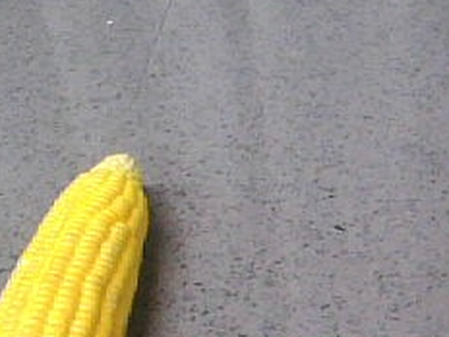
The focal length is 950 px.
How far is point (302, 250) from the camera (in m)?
0.437
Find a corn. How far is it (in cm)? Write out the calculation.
Pixel: (66, 299)
Edge pixels: (8, 281), (125, 327)
Size in pixels = sqrt((125 - 8)^2 + (327 - 281)^2) = 126 px
Physical size ≈ 4.7 cm
Distance = focal length * physical size / size in pixels = 950 * 4.7 / 126 = 35.4 cm
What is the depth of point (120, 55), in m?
0.600
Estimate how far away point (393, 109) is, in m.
0.532
